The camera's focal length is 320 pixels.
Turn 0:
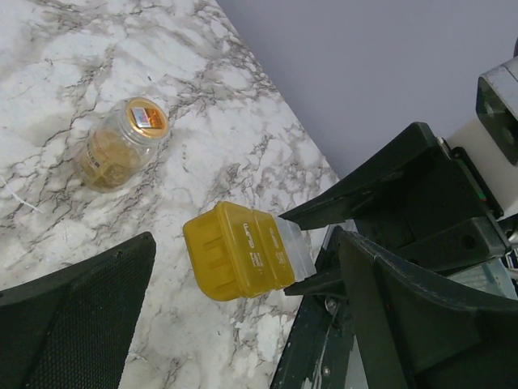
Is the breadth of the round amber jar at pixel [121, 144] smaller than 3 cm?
No.
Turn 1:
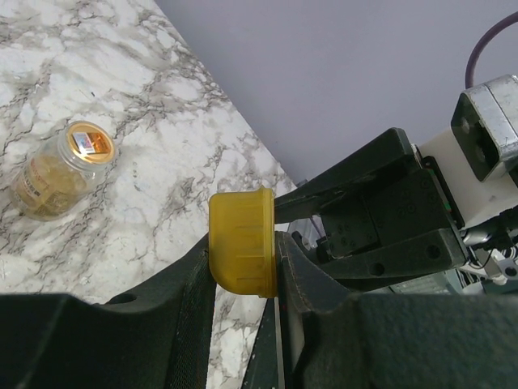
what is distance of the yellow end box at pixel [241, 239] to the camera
Around 11.2 cm.
